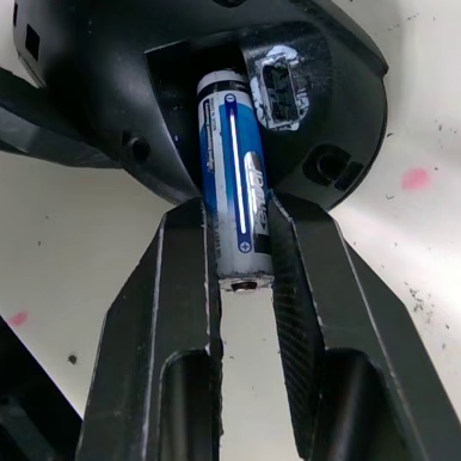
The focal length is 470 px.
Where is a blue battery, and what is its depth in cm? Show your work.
Location: (235, 184)
Edge pixels: (202, 179), (264, 173)
Span in pixels = sqrt((264 - 202)^2 + (179 - 173)^2) = 62 px
True span ≈ 1.3 cm
Distance = focal length * true span / span in pixels = 470 * 1.3 / 62 = 9.9 cm
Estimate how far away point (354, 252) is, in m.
0.075
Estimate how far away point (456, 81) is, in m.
0.104
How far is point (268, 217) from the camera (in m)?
0.094
